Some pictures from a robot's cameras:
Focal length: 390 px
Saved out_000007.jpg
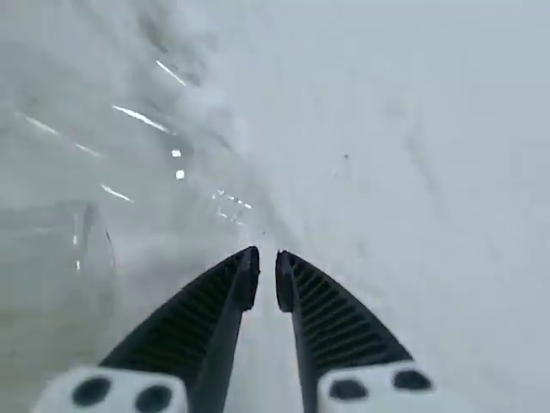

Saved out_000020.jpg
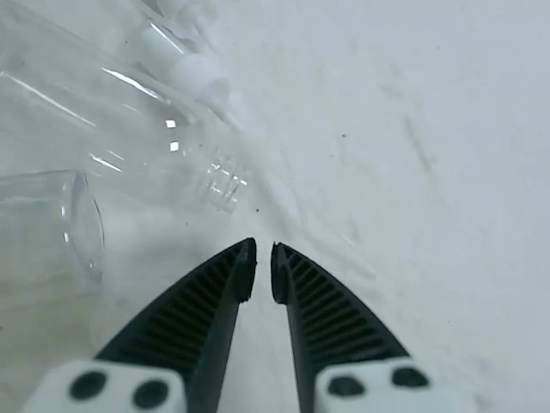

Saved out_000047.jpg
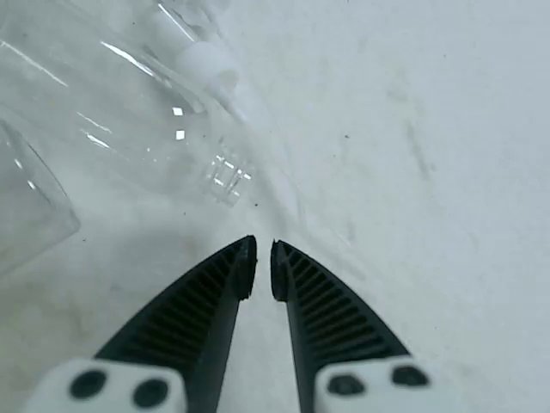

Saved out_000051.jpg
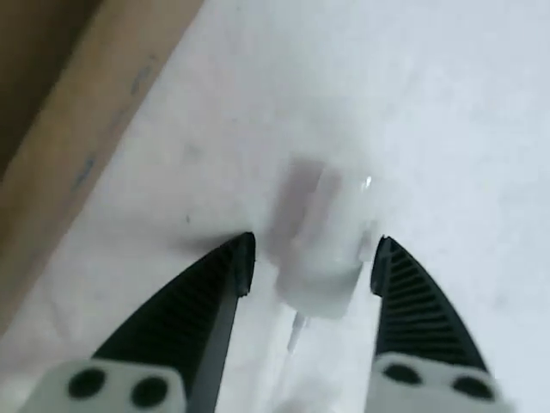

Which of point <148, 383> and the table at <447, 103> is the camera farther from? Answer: the table at <447, 103>
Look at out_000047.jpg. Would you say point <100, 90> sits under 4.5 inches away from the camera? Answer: no
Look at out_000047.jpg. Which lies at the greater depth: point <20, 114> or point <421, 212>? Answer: point <421, 212>
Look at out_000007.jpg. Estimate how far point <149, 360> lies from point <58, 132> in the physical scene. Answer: 5.1 inches
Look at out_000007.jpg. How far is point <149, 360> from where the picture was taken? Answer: 3.2 inches
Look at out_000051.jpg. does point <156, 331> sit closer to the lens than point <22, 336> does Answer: yes
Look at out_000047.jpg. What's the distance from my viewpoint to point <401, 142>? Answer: 7.8 inches
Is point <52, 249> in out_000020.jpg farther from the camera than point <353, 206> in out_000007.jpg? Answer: no
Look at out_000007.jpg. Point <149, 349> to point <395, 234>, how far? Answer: 5.0 inches
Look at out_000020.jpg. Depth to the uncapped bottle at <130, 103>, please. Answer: 6.7 inches
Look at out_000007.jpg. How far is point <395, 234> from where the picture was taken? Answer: 7.1 inches
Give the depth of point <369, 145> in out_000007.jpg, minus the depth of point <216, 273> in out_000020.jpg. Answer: 3.0 inches
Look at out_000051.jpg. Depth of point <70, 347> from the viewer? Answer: 5.5 inches
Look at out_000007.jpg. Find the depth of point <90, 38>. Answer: 7.4 inches
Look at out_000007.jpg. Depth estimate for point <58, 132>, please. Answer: 6.7 inches
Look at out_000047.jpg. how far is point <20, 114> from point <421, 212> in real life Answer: 7.2 inches
